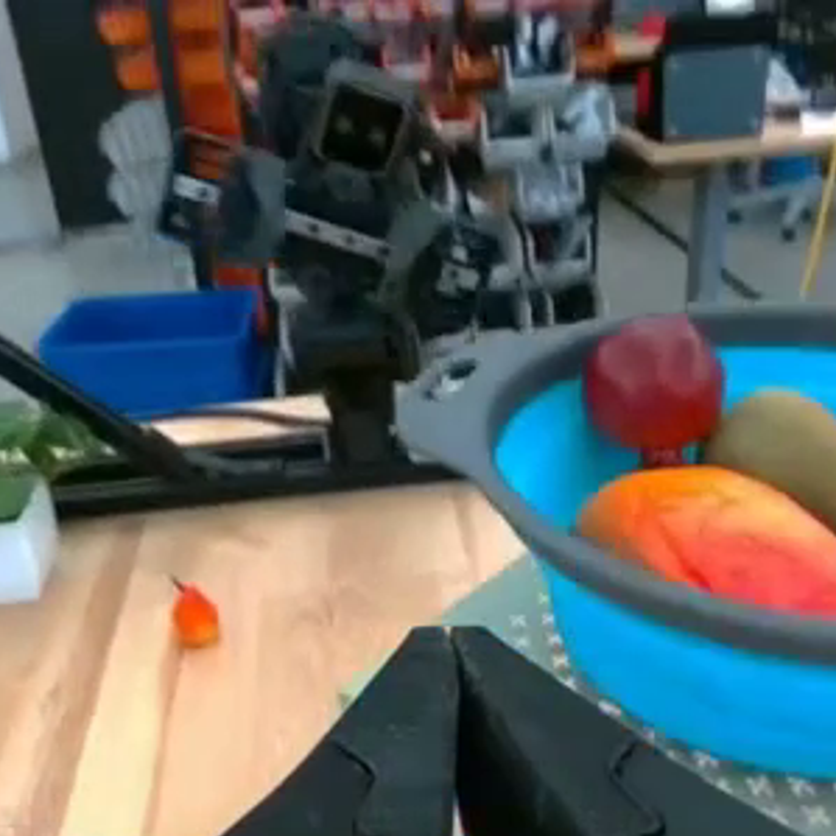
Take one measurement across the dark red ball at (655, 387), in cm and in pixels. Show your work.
Physical span ≈ 4.5 cm
Edge pixels: (585, 387), (722, 387)
Span in the image = 722 − 585 = 137 px
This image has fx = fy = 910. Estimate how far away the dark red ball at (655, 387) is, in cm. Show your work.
Depth = focal length × physical span ÷ span in the image = 910 × 4.5 ÷ 137 = 29.9 cm
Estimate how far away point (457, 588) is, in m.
0.594
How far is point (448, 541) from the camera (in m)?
0.639
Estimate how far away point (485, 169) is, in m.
2.153
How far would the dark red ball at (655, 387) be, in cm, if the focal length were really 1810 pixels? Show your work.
Depth = focal length × physical span ÷ span in the image = 1810 × 4.5 ÷ 137 = 59.5 cm
